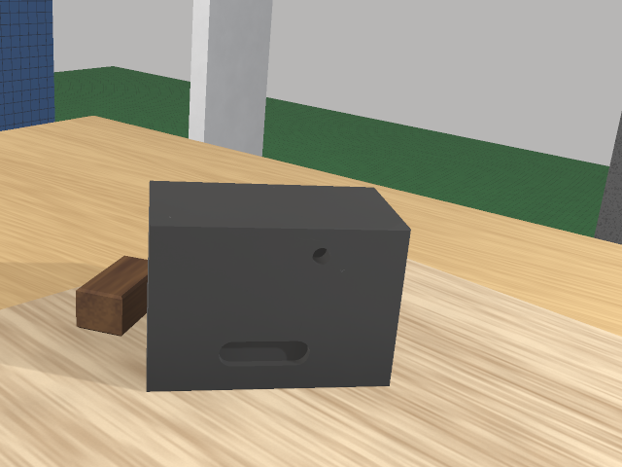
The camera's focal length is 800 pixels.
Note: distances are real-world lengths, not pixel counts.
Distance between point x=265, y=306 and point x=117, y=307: 0.085 m
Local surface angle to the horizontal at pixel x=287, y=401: 0 degrees
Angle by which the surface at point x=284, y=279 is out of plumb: 0 degrees
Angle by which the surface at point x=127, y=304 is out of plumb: 0 degrees
